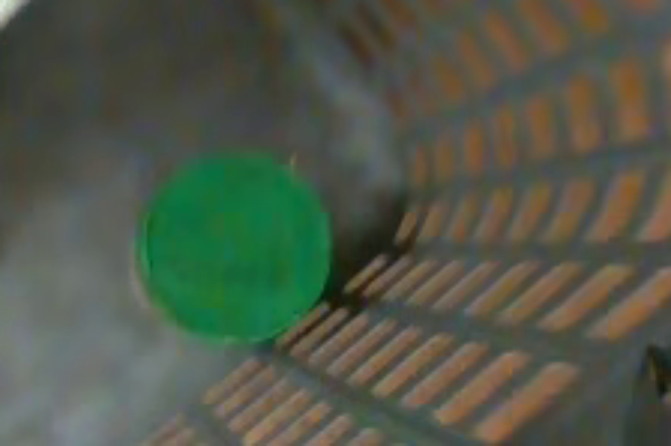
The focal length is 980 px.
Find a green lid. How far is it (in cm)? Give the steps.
Position in the image: (241, 243)
Endpoints: (139, 246), (328, 246)
Size in the image = 328 − 139 = 189 px
Real size ≈ 6.5 cm
Distance = focal length × real size ÷ size in the image = 980 × 6.5 ÷ 189 = 33.7 cm
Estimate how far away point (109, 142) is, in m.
0.41
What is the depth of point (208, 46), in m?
0.43
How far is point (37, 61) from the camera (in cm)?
41.9
